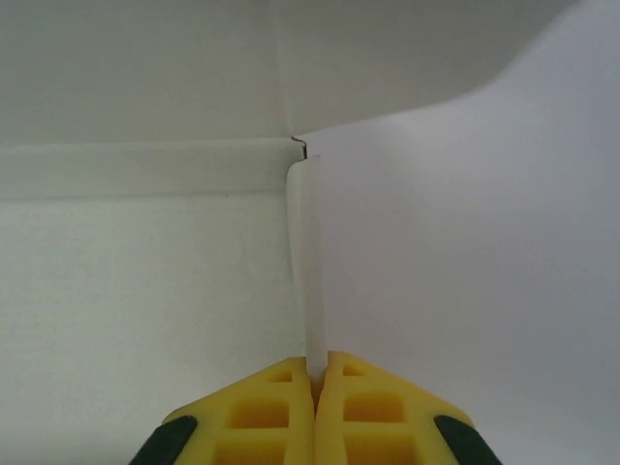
At which pixel can you see the paper box, and how far away, in centimetres? Answer: (145, 270), 12 cm
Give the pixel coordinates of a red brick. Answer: I don't see any red brick in this image.
How far does pixel (49, 143) lie from the point of view of this shot in centimetres? Round it. Tell me briefly. Answer: I'd estimate 12 cm.
